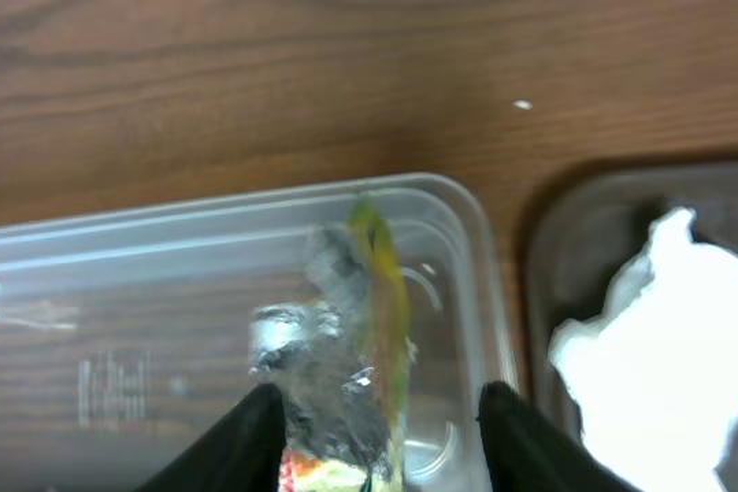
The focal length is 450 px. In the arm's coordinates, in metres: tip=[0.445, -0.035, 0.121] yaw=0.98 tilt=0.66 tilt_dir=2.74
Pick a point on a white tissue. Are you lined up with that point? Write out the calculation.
White tissue: pixel (663, 365)
Spot straight below the gripper: (416, 363)
Error right in the image ≈ 0.104 m
Error up in the image ≈ 0.003 m
Image right, in the arm's axes = (cos(yaw), sin(yaw)) = (cos(0.98), sin(0.98)) = (0.557, 0.830)
Image up, in the arm's axes = (-sin(yaw), cos(yaw)) = (-0.830, 0.557)
Move = error right × image right + error up × image up = 0.104 × (0.557, 0.830) + 0.003 × (-0.830, 0.557) = (0.055, 0.088) m
New position = tip + move = (0.445, -0.035) + (0.055, 0.088) = (0.500, 0.053) m
Distance to move = √(0.055² + 0.088²) = 0.104 m
Lined up (within 0.02 m)? 0.104 ≥ 0.02, so no
